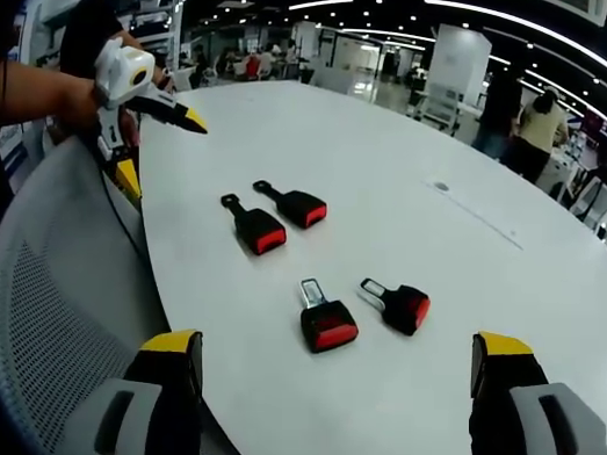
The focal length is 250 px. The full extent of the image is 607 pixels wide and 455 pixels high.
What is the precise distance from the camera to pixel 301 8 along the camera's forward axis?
4715 mm

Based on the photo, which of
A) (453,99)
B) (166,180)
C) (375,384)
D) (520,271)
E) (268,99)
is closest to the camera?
(375,384)

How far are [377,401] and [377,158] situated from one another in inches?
23.27

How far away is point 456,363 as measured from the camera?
22.3cm

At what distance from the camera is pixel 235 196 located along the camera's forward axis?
435 millimetres

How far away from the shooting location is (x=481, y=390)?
2.36 inches

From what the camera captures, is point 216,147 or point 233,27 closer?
point 216,147

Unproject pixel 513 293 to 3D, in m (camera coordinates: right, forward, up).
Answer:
(0.358, 0.302, -0.120)

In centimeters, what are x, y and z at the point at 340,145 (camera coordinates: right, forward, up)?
(10.5, 68.2, 23.7)

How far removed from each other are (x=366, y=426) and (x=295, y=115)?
38.00 inches

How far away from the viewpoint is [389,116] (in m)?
1.052

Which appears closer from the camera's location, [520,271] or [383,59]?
[520,271]

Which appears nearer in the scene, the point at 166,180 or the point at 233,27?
the point at 166,180

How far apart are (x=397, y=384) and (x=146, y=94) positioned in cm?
48.3

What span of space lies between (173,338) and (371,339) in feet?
0.737

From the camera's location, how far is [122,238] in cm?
30.0

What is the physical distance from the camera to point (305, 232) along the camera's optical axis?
0.385 m

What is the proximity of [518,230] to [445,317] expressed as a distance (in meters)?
0.397

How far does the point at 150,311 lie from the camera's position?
0.845 ft

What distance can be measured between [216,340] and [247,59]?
5831mm

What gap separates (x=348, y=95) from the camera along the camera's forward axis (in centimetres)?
139.4

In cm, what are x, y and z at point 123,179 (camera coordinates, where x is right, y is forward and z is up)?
(-21.6, 23.3, 5.4)

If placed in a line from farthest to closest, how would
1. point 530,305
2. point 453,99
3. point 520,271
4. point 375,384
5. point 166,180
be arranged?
1. point 453,99
2. point 166,180
3. point 520,271
4. point 530,305
5. point 375,384
